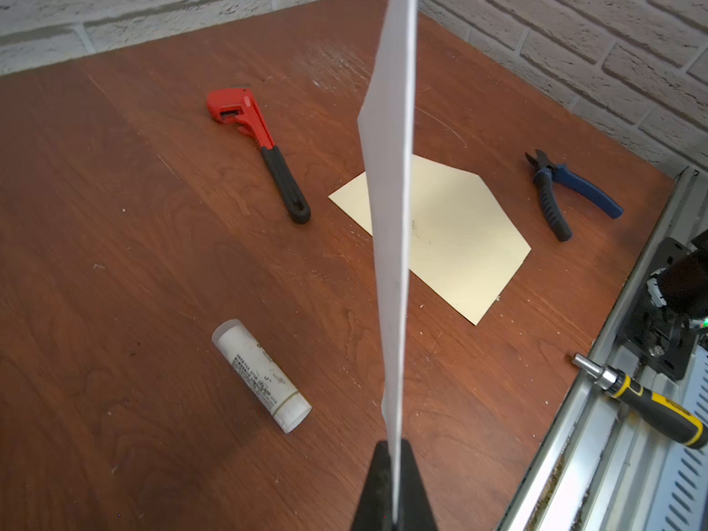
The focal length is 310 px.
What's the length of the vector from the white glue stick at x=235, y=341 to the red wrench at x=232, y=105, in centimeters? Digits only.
30
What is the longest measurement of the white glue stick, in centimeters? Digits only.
10
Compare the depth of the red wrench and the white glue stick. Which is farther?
red wrench
